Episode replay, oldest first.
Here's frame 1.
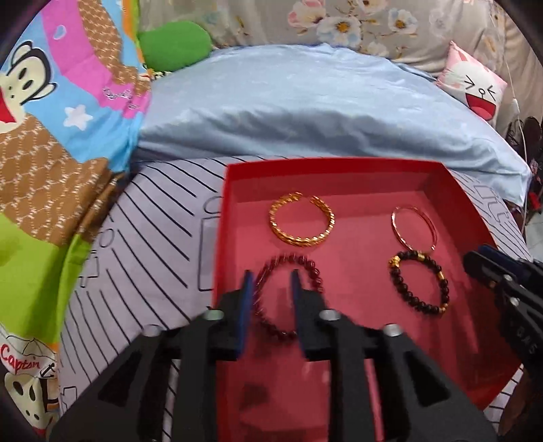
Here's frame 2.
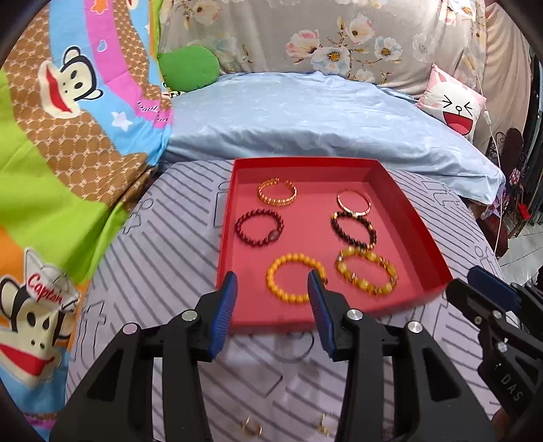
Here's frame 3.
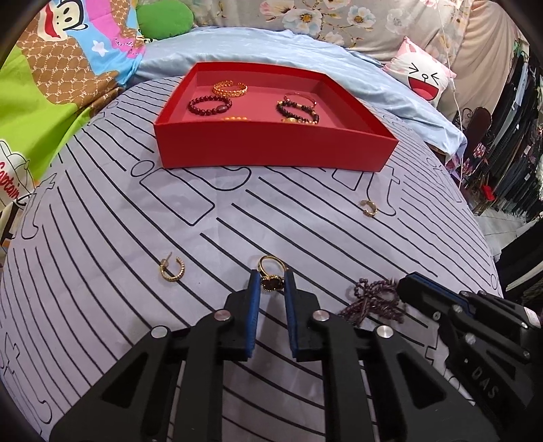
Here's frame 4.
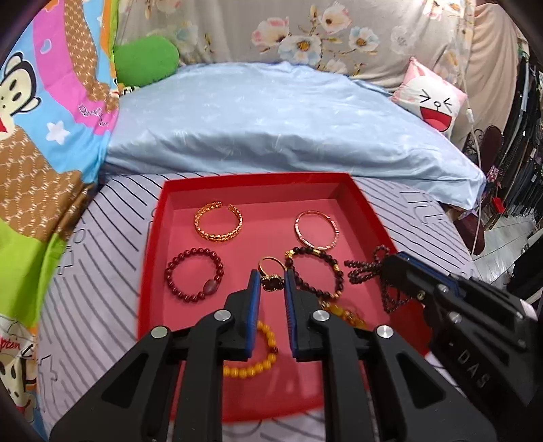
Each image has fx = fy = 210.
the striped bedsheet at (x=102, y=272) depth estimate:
0.19 m
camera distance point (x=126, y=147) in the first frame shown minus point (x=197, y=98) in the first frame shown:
-0.06 m
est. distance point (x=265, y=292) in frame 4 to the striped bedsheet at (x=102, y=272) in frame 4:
0.20 m
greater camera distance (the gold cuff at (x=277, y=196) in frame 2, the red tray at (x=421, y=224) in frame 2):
The gold cuff
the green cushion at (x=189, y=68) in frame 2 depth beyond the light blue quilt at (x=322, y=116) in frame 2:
0.24 m
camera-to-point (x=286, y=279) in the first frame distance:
0.16 m
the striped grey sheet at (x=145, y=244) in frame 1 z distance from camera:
0.18 m
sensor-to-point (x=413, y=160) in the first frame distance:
0.18 m
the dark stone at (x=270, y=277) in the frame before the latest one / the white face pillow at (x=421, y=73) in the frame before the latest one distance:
1.29 m
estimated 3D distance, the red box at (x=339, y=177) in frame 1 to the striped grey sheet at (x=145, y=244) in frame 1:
0.21 m
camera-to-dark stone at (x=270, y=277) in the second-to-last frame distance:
0.13 m
